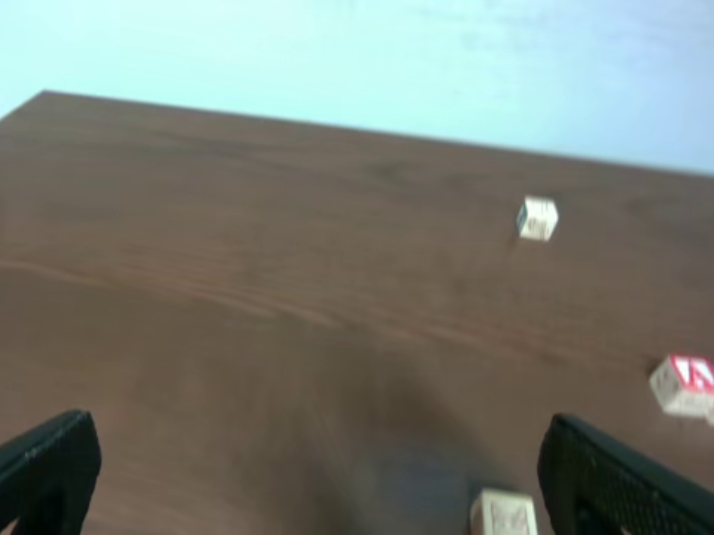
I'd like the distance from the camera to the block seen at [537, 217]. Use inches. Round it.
Depth: 19 in.
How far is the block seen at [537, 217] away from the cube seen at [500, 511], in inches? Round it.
I'd say 12 in.
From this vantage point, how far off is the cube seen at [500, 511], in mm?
Its depth is about 275 mm.
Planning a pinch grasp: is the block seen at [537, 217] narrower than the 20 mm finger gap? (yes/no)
no
